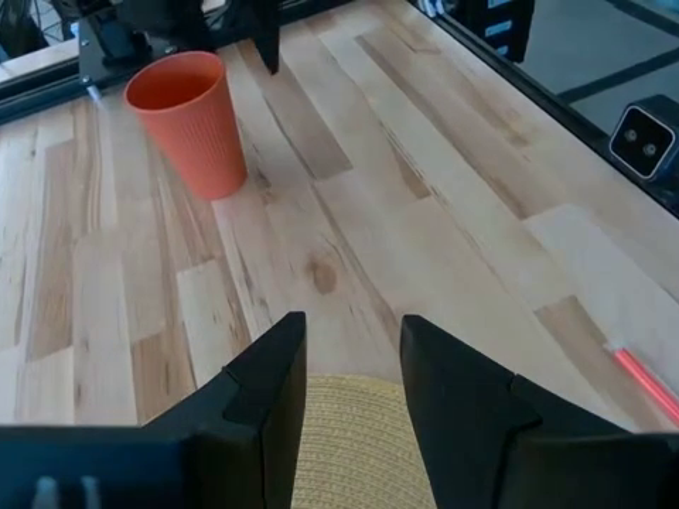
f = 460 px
Q1. Say which is more distant from the camera: the spot at pixel [44, 361] or the spot at pixel [171, 460].
A) the spot at pixel [171, 460]
B) the spot at pixel [44, 361]
A1. B

Q2. Going by depth from the camera, is the spot at pixel [146, 41] the nearer one relative to the spot at pixel [231, 184]?
A) No
B) Yes
A2. A

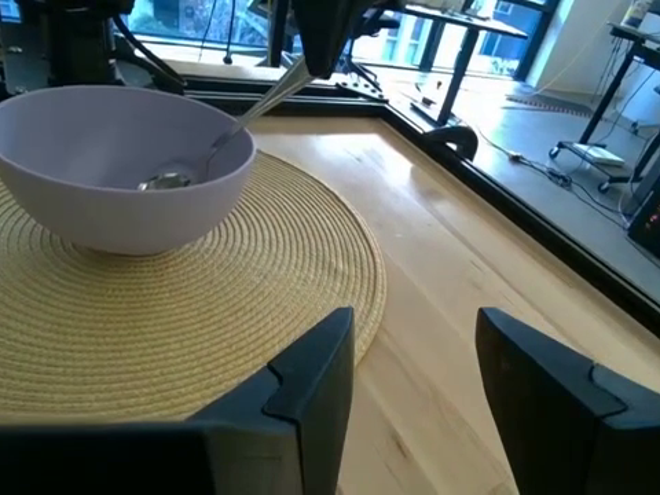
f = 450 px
Q3. Say which is more distant from the camera: the spot at pixel [334, 230] or the spot at pixel [421, 58].
A) the spot at pixel [421, 58]
B) the spot at pixel [334, 230]
A3. A

Q4. Going by depth from the camera, is the spot at pixel [25, 150] the nearer one relative to the spot at pixel [594, 37]?
A) Yes
B) No
A4. A

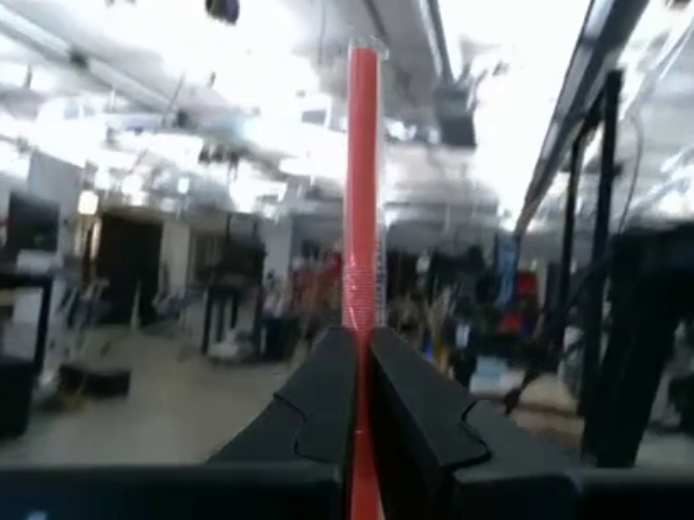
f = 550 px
Q5. Say which is more distant from the camera: the spot at pixel [338, 406] or the spot at pixel [76, 183].
A) the spot at pixel [76, 183]
B) the spot at pixel [338, 406]
A5. A

Q6. Going by depth from the camera, is the spot at pixel [433, 80] the nearer one relative to the spot at pixel [490, 149]?
A) Yes
B) No
A6. A

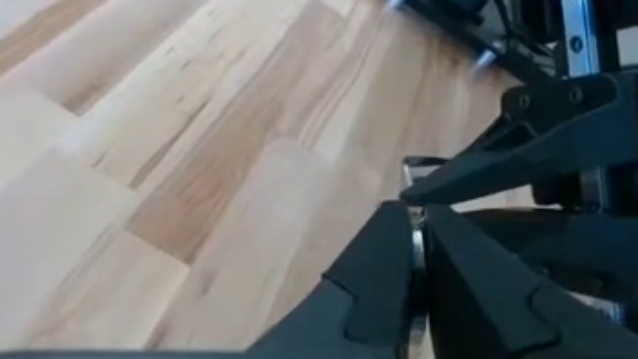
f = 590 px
Q7. Say which is more distant from the camera: the spot at pixel [160, 256] or the spot at pixel [374, 332].
A) the spot at pixel [160, 256]
B) the spot at pixel [374, 332]
A7. A

Q8. Going by depth from the camera, is the spot at pixel [354, 156] the nearer one relative to the spot at pixel [406, 211]?
A) Yes
B) No
A8. B

